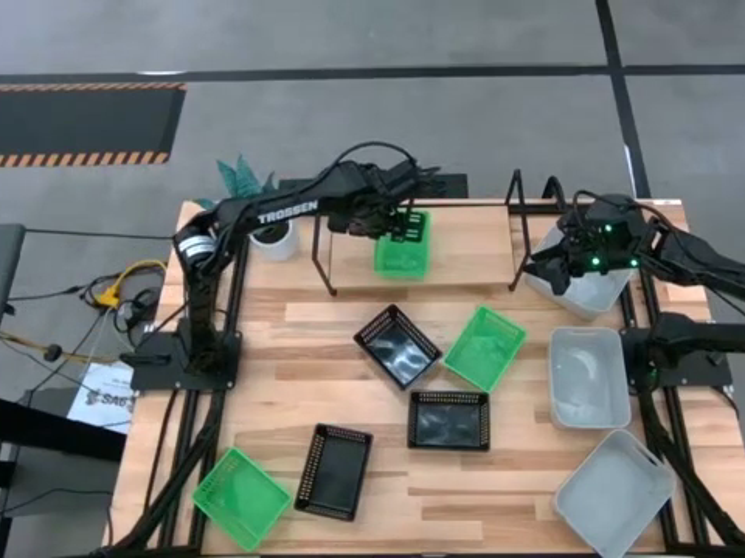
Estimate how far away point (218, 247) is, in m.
0.70
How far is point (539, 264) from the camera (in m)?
0.86
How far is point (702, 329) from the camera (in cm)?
86.1
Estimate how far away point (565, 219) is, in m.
0.81
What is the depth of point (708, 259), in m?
0.72
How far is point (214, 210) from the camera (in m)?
0.71
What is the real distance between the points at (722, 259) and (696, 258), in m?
0.04
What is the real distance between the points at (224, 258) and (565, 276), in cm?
52.4
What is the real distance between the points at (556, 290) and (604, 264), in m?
0.09
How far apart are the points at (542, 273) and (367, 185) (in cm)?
34.0
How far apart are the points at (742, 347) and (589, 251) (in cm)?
29.2
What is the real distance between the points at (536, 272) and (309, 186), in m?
0.41
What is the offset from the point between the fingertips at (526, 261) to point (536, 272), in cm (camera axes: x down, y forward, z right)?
2.1, -4.3, 0.7
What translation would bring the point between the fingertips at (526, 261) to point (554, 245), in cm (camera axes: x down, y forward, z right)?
-2.8, -1.2, 4.8
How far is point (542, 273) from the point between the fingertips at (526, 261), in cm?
5.8
